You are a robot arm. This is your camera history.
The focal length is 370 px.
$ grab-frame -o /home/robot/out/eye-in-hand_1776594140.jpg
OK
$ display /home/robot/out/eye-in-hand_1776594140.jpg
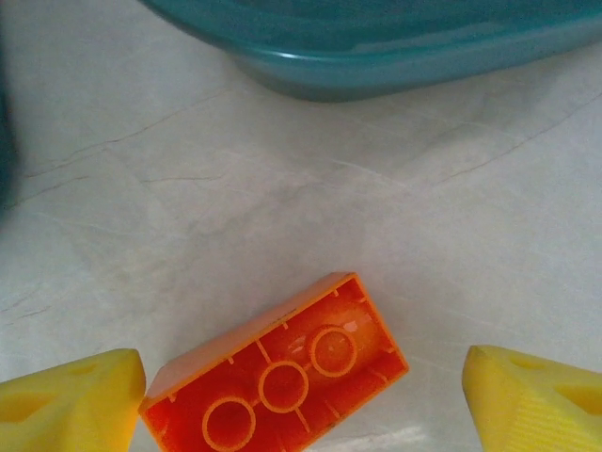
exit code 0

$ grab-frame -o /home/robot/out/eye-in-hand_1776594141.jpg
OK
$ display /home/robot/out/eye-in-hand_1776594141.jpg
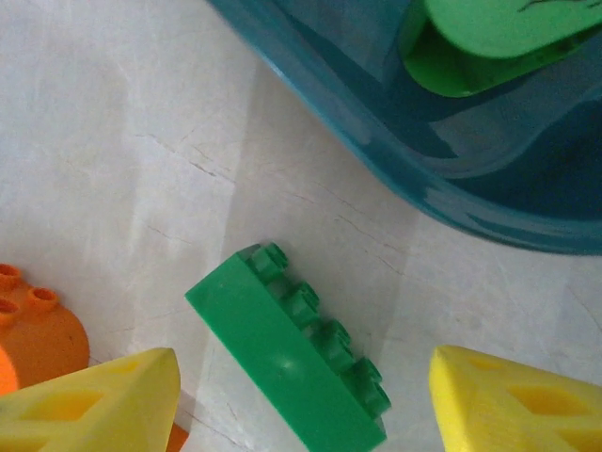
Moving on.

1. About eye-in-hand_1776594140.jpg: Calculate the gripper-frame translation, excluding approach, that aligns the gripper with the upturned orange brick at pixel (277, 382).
Left 0.7 centimeters, down 0.9 centimeters
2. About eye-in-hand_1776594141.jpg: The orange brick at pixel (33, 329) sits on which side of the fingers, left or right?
Left
